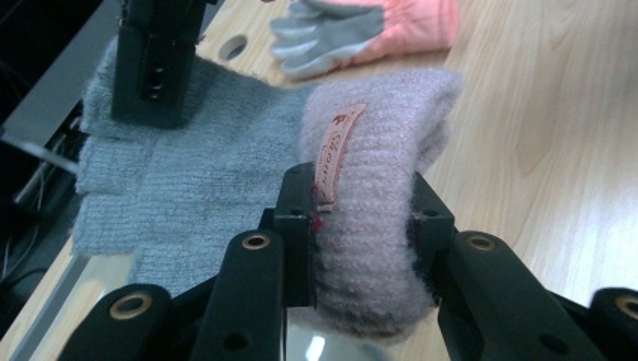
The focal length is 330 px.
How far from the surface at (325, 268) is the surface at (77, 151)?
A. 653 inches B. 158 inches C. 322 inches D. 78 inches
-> D
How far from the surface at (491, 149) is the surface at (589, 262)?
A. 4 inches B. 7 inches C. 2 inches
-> A
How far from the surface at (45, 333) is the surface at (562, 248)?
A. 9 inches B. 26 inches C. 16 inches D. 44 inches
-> C
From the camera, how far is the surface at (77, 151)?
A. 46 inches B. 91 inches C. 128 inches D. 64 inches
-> D
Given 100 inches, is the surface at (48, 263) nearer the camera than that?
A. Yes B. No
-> A
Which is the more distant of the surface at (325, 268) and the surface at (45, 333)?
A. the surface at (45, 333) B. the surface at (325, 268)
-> A
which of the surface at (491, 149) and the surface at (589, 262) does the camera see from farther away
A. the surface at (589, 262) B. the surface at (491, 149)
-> B
